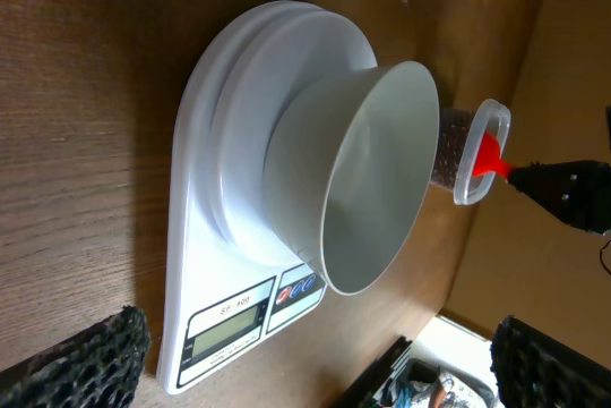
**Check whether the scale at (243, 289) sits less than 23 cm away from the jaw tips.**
Yes

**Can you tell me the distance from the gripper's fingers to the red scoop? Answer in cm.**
40.3

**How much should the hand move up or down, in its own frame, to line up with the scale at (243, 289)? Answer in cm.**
down by 7.1

